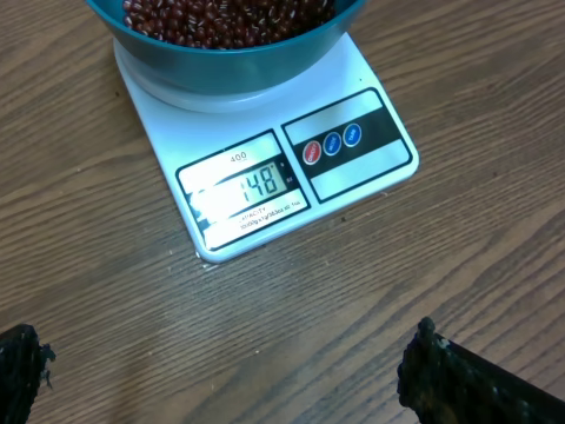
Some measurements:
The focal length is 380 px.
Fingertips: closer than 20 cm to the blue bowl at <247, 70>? Yes
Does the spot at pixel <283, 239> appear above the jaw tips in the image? Yes.
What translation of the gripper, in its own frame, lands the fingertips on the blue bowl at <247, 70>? You'd move 0.9 cm to the right, 5.4 cm up and 12.0 cm forward.
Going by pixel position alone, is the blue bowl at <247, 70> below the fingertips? No.
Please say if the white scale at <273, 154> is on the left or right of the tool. Right, judging by the image.
